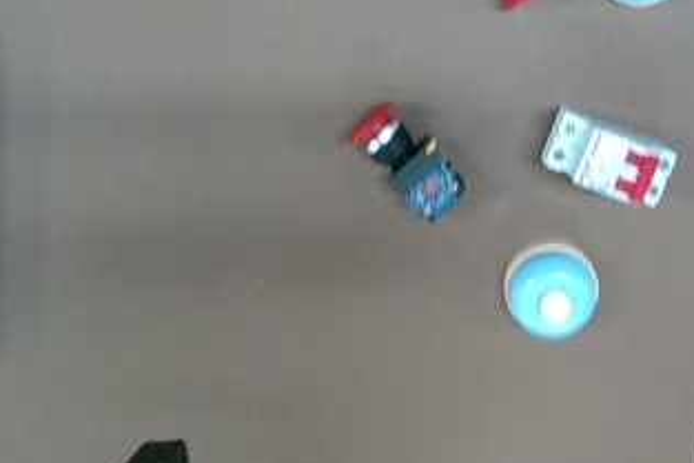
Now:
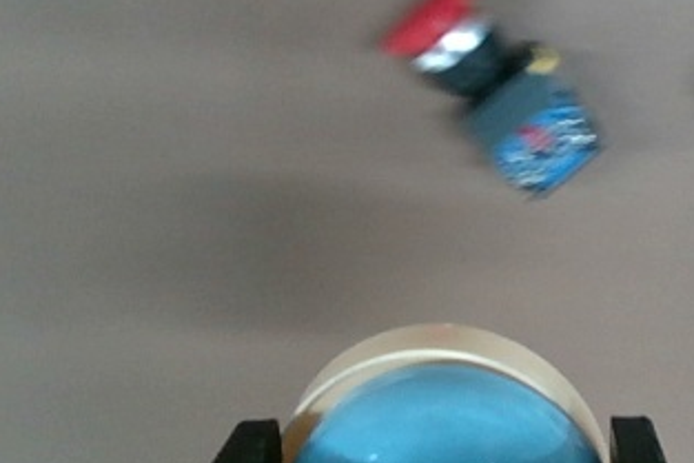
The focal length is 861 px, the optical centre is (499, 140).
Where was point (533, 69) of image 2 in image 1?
[426, 150]
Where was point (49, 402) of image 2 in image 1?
[149, 357]
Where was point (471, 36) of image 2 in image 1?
[390, 132]
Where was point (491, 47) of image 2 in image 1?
[402, 138]
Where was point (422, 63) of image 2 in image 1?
[368, 148]
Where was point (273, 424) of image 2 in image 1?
on the gripper
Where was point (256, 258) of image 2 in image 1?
[274, 263]
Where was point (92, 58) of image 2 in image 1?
[185, 150]
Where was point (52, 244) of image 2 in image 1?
[157, 258]
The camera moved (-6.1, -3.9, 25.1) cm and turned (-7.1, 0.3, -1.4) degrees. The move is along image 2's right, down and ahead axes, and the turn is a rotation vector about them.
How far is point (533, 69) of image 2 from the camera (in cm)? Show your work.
Same point in image 1: (426, 150)
Lens distortion: small
With the camera's turn undone = (426, 150) rotated by (7.1, -0.3, 1.4) degrees = (422, 41)
Disparity in x = 422 - 533 = -111 px
Pixels from centre = 422 - 499 = -77 px
Depth = (focal length × move right - pixels from centre × move ahead) / disparity = (861 × (-6.1) - (-77) × 25.1) / (-111) = (-5252.1 - (-1932.7)) / (-111) = -3319.4 / (-111) = 29.9 cm
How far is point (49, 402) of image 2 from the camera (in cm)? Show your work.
Same point in image 1: (149, 357)
Lens distortion: small
With the camera's turn undone = (149, 357) rotated by (7.1, -0.3, 1.4) degrees = (148, 238)
Disparity in y = 238 - 402 = -164 px
Pixels from centre = 238 - 140 = 98 px
Depth = (focal length × move down - pixels from centre × move ahead) / disparity = (861 × (-3.9) - 98 × 25.1) / (-164) = (-3357.9 - 2459.8) / (-164) = -5817.7 / (-164) = 35.5 cm
